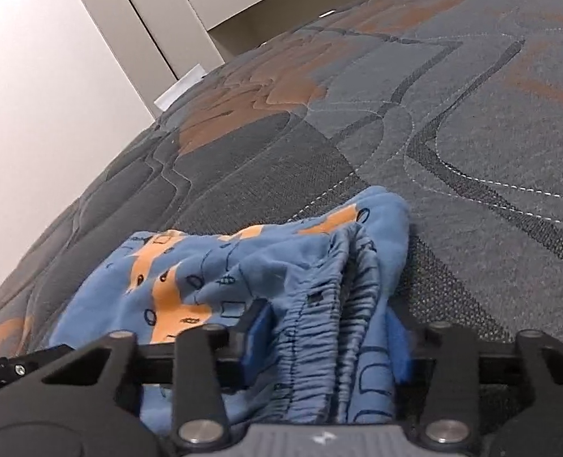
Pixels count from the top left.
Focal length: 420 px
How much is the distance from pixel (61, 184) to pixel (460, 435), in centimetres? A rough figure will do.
182
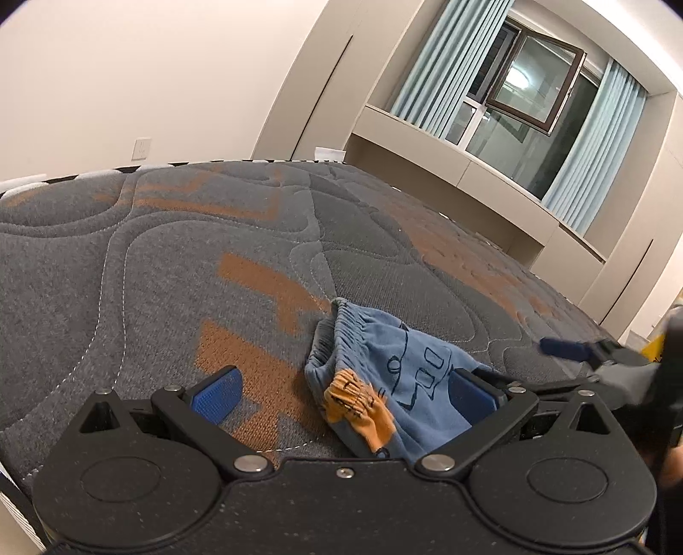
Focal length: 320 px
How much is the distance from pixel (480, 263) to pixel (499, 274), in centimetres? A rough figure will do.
8
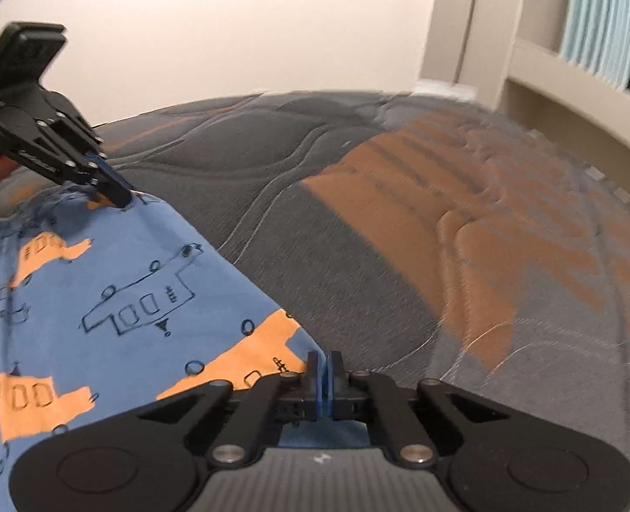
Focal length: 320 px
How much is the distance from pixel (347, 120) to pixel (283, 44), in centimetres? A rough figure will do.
102
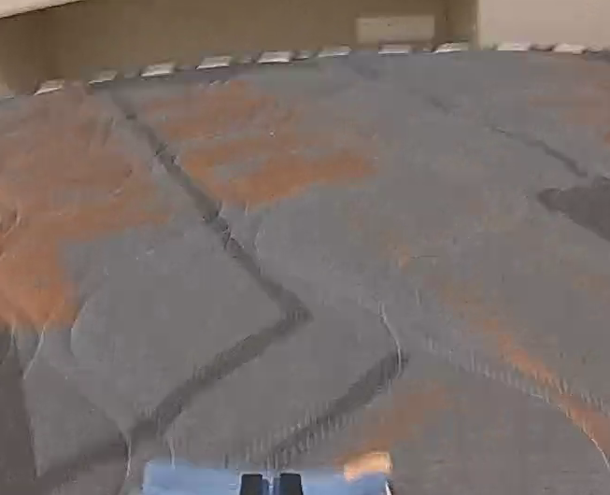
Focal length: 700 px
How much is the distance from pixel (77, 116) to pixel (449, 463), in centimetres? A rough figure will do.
85
